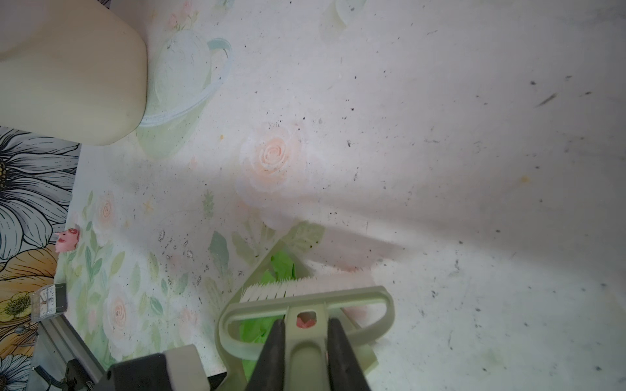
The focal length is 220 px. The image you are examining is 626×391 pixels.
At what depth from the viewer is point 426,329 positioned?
0.540ft

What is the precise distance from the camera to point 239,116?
0.894 ft

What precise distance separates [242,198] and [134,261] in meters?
0.240

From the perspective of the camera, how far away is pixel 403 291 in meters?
0.174

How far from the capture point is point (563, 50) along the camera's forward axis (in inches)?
5.63

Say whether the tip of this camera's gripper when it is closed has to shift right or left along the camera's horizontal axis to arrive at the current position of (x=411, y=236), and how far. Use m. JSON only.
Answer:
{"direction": "right", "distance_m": 0.084}

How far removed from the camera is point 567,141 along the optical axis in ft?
0.455

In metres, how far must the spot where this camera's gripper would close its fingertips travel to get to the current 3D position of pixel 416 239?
0.120

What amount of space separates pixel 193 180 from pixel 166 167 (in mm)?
70

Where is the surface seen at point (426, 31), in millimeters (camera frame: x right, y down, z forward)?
(100, -136, 182)

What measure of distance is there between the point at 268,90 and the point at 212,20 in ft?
0.535

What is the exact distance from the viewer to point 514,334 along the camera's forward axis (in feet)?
0.467

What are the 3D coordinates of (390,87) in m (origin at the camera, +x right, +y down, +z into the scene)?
(0.073, -0.098, 0.191)

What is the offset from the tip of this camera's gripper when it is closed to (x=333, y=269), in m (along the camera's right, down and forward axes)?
(0.025, 0.003, 0.107)

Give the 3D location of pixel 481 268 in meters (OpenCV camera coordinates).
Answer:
(0.122, 0.040, 0.153)

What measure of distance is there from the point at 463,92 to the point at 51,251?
82.1 cm

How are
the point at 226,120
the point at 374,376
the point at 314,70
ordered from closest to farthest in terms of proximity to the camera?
the point at 374,376, the point at 314,70, the point at 226,120

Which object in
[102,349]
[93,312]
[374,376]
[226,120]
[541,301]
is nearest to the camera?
[541,301]

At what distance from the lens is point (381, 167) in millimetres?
189

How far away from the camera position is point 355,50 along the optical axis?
20.9 centimetres

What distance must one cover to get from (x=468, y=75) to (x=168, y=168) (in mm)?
373

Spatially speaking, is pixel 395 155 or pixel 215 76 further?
pixel 215 76

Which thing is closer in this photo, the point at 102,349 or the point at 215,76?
the point at 215,76

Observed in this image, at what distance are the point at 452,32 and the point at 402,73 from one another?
4.3 cm

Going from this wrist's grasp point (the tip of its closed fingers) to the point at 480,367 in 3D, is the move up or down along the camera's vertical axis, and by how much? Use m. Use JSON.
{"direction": "down", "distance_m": 0.052}

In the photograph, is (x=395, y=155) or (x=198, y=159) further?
(x=198, y=159)

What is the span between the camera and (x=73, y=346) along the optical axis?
17.09 inches
